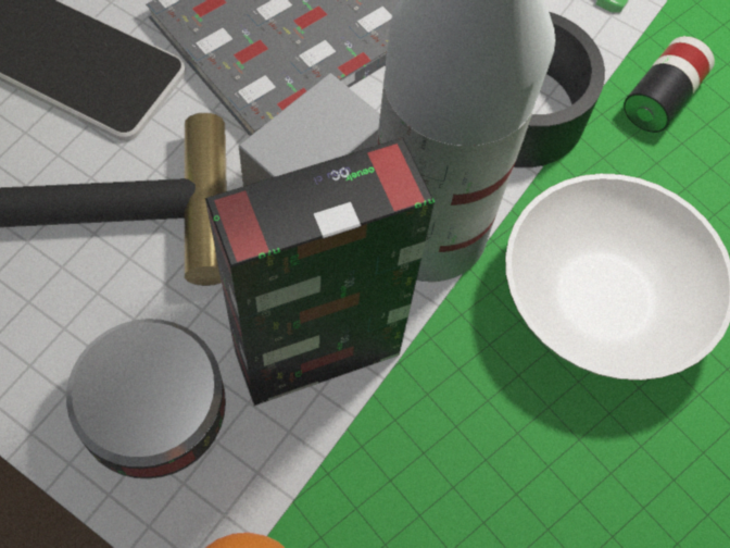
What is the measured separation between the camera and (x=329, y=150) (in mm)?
559

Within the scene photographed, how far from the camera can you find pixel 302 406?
0.554 meters

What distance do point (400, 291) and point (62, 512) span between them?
1.054m

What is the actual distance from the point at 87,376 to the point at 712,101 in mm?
452

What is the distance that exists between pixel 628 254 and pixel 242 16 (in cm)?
30.4

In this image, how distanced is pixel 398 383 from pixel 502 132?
177 millimetres

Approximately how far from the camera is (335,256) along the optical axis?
41.9cm

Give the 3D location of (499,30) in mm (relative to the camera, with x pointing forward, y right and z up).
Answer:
(406, 56, 102)

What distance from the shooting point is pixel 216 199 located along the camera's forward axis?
0.404 metres

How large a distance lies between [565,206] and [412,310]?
0.378ft

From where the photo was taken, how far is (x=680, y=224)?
1.942 ft

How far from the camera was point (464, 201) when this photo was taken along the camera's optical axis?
0.508 m

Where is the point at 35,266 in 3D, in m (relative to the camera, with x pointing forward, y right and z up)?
(0.584, -0.203, 0.004)

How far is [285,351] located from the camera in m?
0.496

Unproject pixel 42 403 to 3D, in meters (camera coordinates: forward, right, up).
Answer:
(0.547, -0.186, -0.075)

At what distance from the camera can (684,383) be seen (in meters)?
0.576

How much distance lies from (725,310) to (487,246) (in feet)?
0.473

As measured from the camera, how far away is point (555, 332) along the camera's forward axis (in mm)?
576
